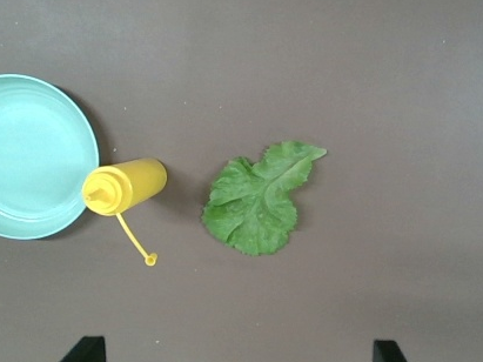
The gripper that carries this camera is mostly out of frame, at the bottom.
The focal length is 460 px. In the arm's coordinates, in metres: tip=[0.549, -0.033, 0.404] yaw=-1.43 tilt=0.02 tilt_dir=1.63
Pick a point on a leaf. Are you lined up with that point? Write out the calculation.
Leaf: pixel (250, 210)
Where the gripper would land: (269, 196)
Gap right in the image ≈ -0.023 m
Gap up in the image ≈ -0.018 m
Image right, in the arm's axes = (cos(yaw), sin(yaw)) = (cos(-1.43), sin(-1.43)) = (0.140, -0.990)
Image up, in the arm's axes = (-sin(yaw), cos(yaw)) = (0.990, 0.140)
Move = gap right × image right + gap up × image up = -0.023 × (0.140, -0.990) + (-0.018) × (0.990, 0.140) = (-0.021, 0.020) m
Target = tip + move = (0.549, -0.033) + (-0.021, 0.020) = (0.528, -0.013) m
Length of the move = √((-0.021)² + 0.020²) = 0.029 m
Lined up (within 0.02 m)? 0.029 ≥ 0.02, so no
